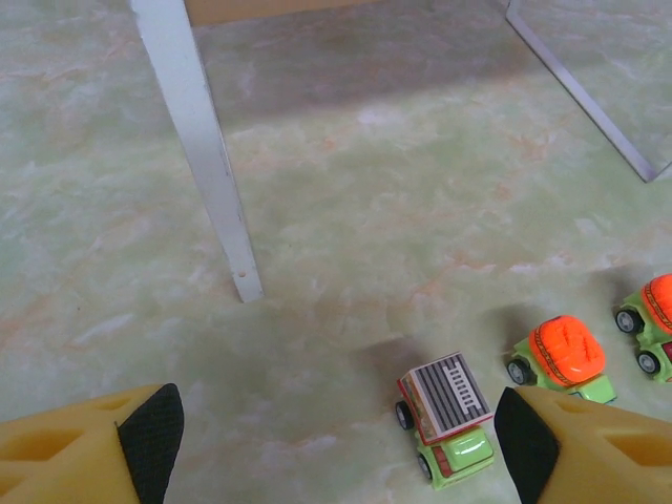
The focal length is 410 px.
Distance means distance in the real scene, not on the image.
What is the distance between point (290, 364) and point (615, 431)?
158 mm

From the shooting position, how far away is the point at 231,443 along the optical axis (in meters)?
0.189

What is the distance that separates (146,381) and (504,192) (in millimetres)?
240

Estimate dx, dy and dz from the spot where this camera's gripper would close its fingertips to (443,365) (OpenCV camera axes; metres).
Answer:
(0.045, 0.019, 0.081)

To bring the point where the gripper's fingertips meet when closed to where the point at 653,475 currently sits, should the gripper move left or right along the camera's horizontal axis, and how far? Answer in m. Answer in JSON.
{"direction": "right", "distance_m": 0.042}

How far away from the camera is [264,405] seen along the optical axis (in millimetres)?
199

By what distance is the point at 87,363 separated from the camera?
20.4 centimetres

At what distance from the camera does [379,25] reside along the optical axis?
0.358m

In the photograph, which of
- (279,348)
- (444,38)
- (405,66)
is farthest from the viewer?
(444,38)

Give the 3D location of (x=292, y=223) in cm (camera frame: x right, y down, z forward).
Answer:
(-2.7, -1.7, 25.2)

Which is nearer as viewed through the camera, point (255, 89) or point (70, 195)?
point (70, 195)

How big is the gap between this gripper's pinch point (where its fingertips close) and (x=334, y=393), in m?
0.115

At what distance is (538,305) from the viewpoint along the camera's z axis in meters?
0.233

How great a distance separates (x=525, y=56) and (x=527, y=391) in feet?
1.145

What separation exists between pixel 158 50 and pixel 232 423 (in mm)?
161

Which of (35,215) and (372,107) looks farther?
(372,107)

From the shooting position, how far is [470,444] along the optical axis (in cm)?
16.7

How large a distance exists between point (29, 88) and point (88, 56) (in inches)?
1.97

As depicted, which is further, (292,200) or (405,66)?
(405,66)

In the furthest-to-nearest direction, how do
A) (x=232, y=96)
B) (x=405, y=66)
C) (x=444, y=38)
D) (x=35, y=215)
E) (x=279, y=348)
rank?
(x=444, y=38), (x=405, y=66), (x=232, y=96), (x=35, y=215), (x=279, y=348)

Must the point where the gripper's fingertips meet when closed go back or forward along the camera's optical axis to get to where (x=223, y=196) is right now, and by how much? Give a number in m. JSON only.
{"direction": "forward", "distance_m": 0.051}

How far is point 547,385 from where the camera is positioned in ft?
0.645

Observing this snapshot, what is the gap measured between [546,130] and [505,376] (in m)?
0.192

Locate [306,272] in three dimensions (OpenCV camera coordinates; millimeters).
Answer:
(-17, 12, 235)

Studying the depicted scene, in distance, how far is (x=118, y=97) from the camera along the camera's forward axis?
0.297m

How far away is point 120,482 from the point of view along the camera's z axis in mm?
71

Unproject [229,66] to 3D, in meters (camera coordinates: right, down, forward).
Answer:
(-0.083, -0.144, 0.320)
